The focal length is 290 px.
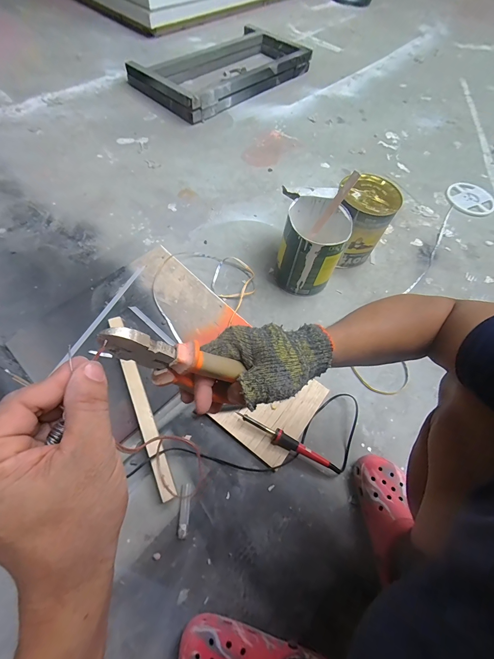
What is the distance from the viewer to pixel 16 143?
1.09 m

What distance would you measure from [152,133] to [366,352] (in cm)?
127.1

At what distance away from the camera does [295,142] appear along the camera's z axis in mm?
1227

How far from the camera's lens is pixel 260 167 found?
1.12 metres

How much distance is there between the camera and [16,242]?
866mm

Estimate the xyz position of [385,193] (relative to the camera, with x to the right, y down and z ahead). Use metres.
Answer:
(0.376, -0.367, 0.790)

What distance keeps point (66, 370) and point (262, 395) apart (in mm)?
147

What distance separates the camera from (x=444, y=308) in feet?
1.16

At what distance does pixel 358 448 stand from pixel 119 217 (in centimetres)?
95.5

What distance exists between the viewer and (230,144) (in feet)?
3.85

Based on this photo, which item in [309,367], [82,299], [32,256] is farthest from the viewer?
[32,256]

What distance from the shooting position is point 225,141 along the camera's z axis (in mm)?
1174

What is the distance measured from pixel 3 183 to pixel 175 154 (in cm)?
59.4

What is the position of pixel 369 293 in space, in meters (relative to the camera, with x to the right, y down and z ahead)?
(0.364, -0.106, 0.869)

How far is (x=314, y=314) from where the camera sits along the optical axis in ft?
2.66

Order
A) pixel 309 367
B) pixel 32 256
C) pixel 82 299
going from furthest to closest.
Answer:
pixel 32 256 → pixel 82 299 → pixel 309 367

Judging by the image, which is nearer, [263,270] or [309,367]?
[309,367]

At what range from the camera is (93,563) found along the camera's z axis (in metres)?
0.14

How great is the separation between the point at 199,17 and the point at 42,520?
8.631 feet

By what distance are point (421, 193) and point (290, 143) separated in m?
0.57

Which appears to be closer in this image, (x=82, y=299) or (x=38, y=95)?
(x=82, y=299)

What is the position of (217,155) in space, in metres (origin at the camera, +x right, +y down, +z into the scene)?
(-0.112, -0.668, 1.122)

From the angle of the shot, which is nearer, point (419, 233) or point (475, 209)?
point (419, 233)
